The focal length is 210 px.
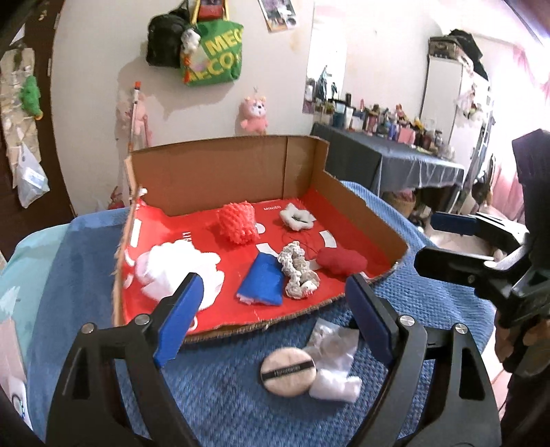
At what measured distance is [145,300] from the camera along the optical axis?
20.0 cm

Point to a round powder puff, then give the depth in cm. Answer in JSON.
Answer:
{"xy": [287, 371], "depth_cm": 16.8}

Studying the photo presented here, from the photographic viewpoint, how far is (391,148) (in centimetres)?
100.7

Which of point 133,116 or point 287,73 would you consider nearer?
point 133,116

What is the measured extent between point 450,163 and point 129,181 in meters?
1.82

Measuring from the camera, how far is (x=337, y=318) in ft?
0.76

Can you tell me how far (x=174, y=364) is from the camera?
6.42 inches

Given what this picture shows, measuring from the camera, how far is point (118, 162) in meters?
1.05

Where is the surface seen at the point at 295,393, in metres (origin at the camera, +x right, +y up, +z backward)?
(0.022, -0.165, -0.151)

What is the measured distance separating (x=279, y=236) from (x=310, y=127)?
1239 millimetres

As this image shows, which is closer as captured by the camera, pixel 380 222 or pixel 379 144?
pixel 380 222

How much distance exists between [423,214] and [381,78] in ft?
4.02

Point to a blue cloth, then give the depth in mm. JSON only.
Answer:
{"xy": [262, 283], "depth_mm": 247}

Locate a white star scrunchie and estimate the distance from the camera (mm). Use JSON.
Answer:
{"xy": [296, 220], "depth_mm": 387}

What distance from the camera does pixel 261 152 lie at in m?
0.37

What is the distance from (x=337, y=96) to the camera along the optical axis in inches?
50.21

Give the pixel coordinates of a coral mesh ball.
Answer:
(237, 221)

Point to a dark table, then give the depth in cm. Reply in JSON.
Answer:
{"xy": [388, 165], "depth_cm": 86.9}

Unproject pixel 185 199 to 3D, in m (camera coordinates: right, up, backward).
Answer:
(-0.158, 0.036, -0.359)

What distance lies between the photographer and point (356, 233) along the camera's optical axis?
0.34 meters

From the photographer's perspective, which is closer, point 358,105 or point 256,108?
point 256,108

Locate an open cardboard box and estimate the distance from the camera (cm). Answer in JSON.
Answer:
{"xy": [220, 171], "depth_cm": 35.9}

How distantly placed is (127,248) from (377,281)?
1.153 feet
